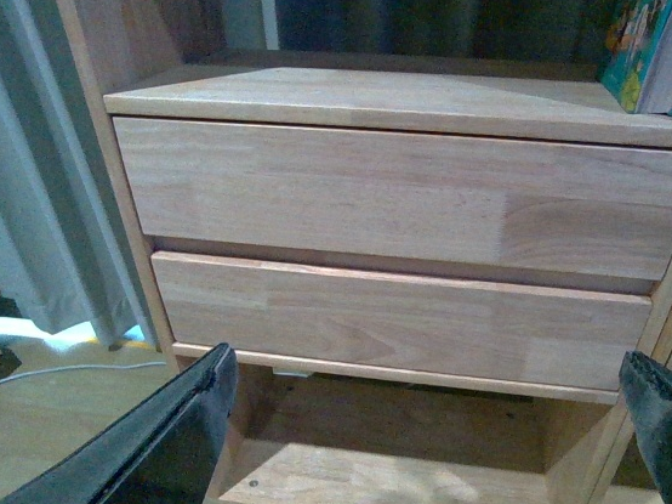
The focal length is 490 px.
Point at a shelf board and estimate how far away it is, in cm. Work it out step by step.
Position in the image: (439, 463)
Edge pixels: (245, 441), (543, 475)
Span in the image = √((543 - 245)² + (475 - 441)²) = 300 px
True span ≈ 54.4 cm
Depth = focal length × true span / span in the image = 490 × 54.4 / 300 = 88.9 cm
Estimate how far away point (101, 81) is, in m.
0.450
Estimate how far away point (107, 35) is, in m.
0.455
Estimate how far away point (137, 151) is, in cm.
47.1
